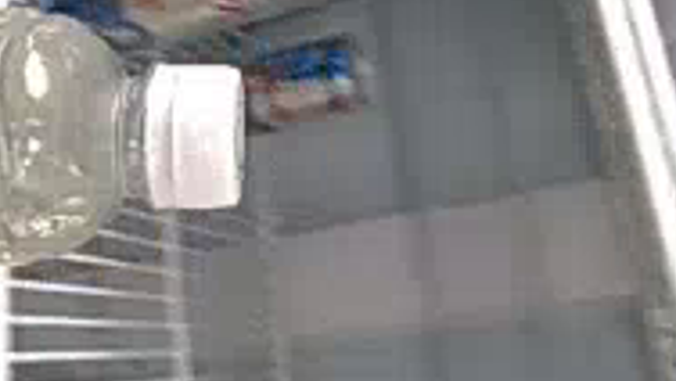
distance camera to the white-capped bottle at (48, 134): 13.7 cm.
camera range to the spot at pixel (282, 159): 69.7 cm.
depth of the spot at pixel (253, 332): 65.5 cm.
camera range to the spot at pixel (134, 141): 14.8 cm.
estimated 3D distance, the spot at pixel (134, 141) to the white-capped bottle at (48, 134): 1.7 cm.
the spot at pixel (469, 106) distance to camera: 65.2 cm.
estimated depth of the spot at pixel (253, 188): 68.0 cm.
